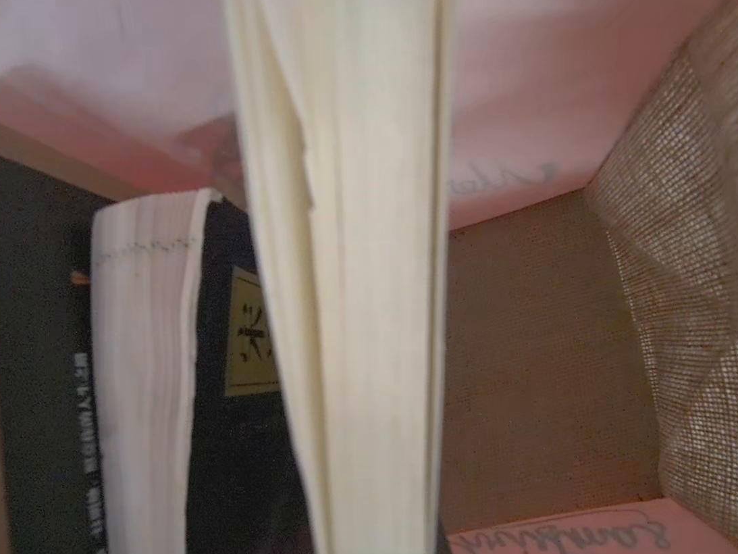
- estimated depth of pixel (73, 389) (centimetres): 8.5
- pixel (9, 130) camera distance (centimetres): 8.0
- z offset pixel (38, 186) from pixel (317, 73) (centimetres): 3.4
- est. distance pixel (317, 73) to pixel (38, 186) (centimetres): 7.0
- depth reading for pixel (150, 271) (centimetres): 8.8
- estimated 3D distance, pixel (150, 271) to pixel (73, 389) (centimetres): 2.7
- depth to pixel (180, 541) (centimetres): 8.5
